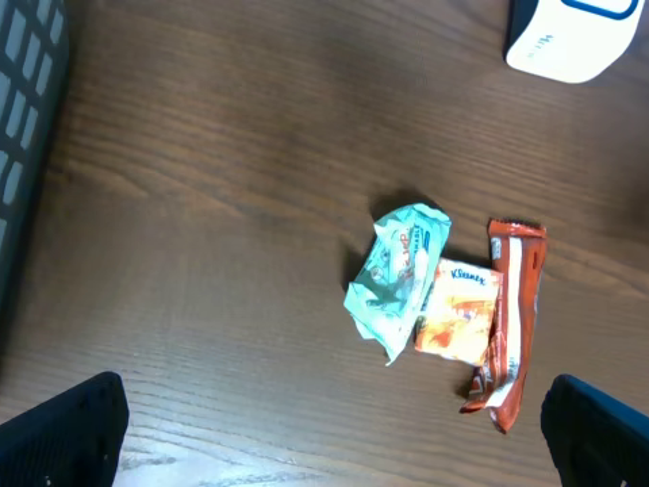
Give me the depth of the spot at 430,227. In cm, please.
32.5 centimetres.
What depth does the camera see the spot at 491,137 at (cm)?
38.4 centimetres.
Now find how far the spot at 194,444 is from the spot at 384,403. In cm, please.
14.5 centimetres.
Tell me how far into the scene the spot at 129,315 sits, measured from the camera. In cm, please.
32.1 centimetres.
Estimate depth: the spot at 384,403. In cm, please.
34.2 centimetres.
